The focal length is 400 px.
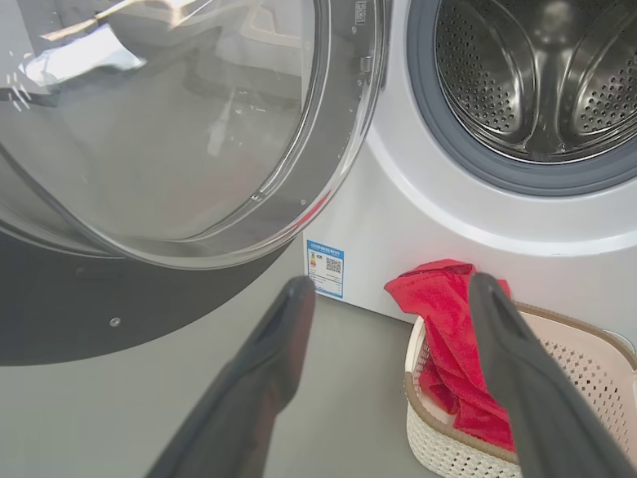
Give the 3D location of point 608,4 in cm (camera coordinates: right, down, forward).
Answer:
(41.2, -33.9, 48.4)

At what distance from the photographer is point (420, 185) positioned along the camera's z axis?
0.52m

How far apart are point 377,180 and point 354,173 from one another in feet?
0.11

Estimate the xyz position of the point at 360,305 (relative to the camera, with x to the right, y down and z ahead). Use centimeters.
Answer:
(7.3, 11.4, 68.5)

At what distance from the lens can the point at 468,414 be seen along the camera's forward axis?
1.565ft

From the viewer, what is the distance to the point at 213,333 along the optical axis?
0.68 meters

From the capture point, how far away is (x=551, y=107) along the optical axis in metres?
0.62

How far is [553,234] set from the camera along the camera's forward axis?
0.47m

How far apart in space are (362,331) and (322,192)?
39.1 centimetres

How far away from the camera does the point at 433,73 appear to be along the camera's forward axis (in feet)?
1.44

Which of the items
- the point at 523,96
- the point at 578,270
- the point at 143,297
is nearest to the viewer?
the point at 143,297

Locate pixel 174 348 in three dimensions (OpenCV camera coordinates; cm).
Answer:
(-21.6, 16.7, 66.0)

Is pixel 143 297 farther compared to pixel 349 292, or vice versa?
pixel 349 292

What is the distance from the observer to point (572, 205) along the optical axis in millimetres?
439

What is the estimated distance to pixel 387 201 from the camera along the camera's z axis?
1.769ft

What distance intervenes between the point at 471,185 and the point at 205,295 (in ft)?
1.11

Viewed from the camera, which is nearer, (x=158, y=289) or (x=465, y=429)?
(x=158, y=289)

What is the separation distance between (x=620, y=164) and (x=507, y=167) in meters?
0.12

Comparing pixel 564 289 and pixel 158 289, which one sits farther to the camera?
pixel 564 289

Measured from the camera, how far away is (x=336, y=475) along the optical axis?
0.50 m

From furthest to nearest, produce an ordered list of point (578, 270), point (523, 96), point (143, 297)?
1. point (523, 96)
2. point (578, 270)
3. point (143, 297)

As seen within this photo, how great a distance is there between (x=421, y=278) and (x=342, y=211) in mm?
152

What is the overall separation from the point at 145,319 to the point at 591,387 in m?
0.54
